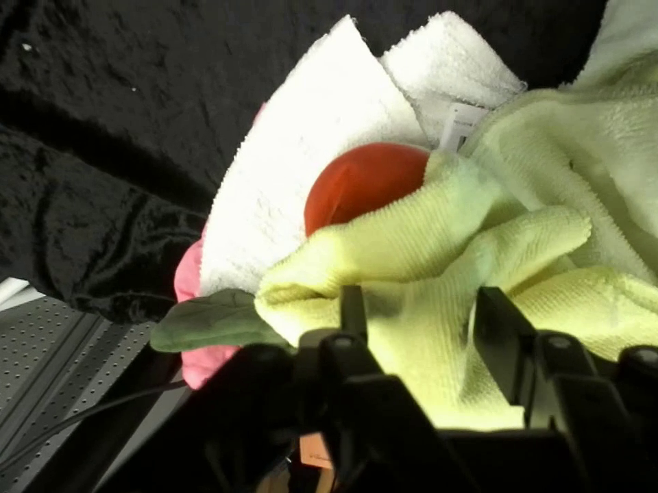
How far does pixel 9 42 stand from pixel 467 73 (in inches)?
11.19

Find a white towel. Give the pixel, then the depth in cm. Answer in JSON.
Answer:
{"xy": [293, 164], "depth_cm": 27.2}

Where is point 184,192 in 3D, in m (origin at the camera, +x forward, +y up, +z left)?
(0.344, 0.037, 0.099)

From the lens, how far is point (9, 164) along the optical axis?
380mm

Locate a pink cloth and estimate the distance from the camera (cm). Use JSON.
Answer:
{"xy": [188, 273], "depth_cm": 32.9}

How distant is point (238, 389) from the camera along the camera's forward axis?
0.105 meters

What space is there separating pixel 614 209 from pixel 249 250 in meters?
0.187

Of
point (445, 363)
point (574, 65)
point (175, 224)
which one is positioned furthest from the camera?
point (175, 224)

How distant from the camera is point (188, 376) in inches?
12.52

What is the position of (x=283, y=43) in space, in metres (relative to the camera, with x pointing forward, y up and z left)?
(0.275, 0.111, 0.025)

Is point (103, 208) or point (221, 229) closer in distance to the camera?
point (221, 229)

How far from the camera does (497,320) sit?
0.482ft

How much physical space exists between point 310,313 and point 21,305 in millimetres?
1244

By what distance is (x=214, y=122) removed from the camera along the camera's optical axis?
12.31 inches

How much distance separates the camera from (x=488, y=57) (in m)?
0.239

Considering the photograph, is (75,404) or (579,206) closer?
(579,206)

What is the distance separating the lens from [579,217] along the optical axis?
7.23 inches

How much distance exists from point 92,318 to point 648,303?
1024 mm

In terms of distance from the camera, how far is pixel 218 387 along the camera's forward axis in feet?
0.349
